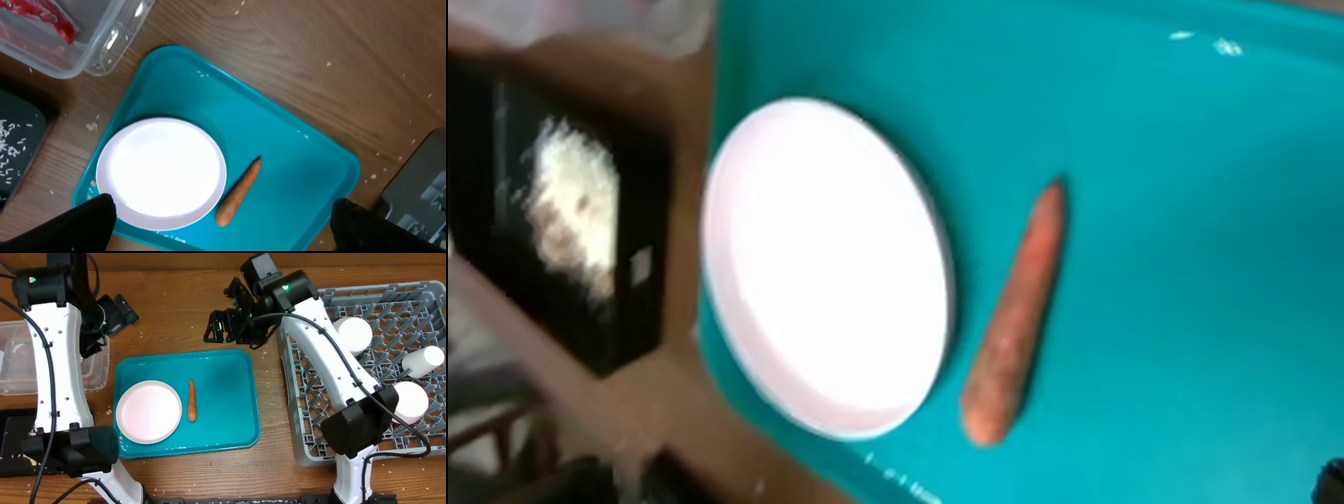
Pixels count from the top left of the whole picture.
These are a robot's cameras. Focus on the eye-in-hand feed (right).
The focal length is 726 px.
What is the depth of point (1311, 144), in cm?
25.8
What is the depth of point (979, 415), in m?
0.334
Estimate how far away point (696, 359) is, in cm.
51.6
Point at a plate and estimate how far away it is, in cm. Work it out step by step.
Position in the image: (825, 269)
Endpoints: (765, 105), (888, 428)
Size in pixels = sqrt((888 - 765)^2 + (428 - 105)^2) = 346 px
Real size: about 18.7 cm
Depth = focal length * real size / size in pixels = 726 * 18.7 / 346 = 39.2 cm
